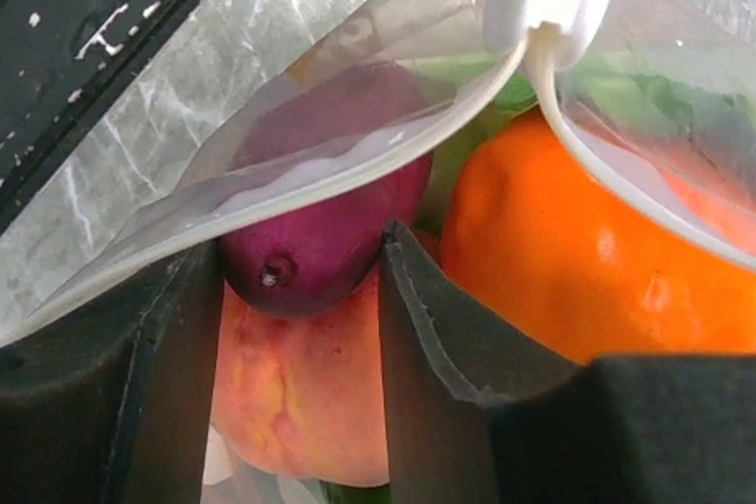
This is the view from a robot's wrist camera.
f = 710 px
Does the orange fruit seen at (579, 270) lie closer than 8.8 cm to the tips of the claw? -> Yes.
